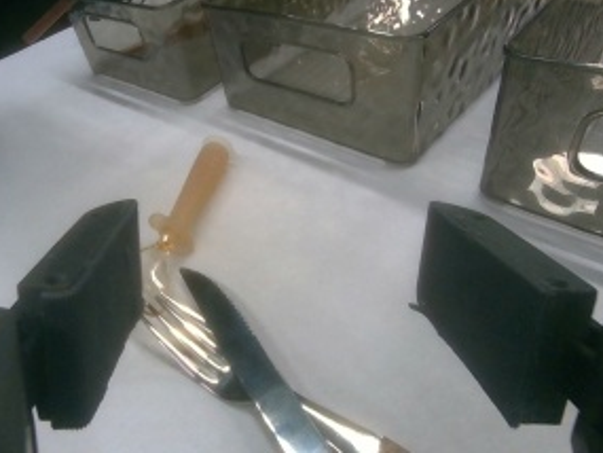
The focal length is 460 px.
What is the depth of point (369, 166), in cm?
26.5
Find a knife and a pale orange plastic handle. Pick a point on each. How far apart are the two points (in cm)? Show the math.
Knife: at (278, 405), depth ≈ 17.1 cm
Pale orange plastic handle: at (174, 225), depth ≈ 24.9 cm
Offset in the image plane ≈ 8.0 cm
Depth offset = 24.9 − 17.1 = 7.8 cm
Total distance = √(offset in the image plane² + depth offset²) = √(8.0² + 7.8²) = 11.2 cm
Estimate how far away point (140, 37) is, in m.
0.342
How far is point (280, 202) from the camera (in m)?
0.257
